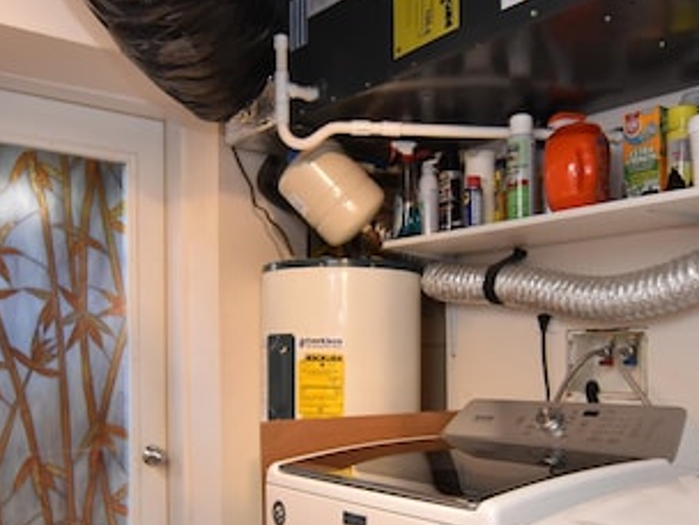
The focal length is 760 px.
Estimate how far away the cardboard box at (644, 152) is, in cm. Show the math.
Endpoints: (641, 108), (644, 195)
True span ≈ 18.5 cm
Span in the image = √((644 - 641)² + (195 - 108)²) = 87 px
Depth = focal length · true span / span in the image = 760 · 18.5 / 87 = 161.6 cm
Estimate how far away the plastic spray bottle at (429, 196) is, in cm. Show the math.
Endpoints: (428, 158), (428, 235)
True span ≈ 21.1 cm
Span in the image = 235 - 158 = 77 px
Depth = focal length · true span / span in the image = 760 · 21.1 / 77 = 208.3 cm
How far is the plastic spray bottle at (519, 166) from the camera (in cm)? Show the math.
Endpoints: (520, 113), (521, 218)
True span ≈ 25.4 cm
Span in the image = √((521 - 520)² + (218 - 113)²) = 105 px
Depth = focal length · true span / span in the image = 760 · 25.4 / 105 = 183.8 cm
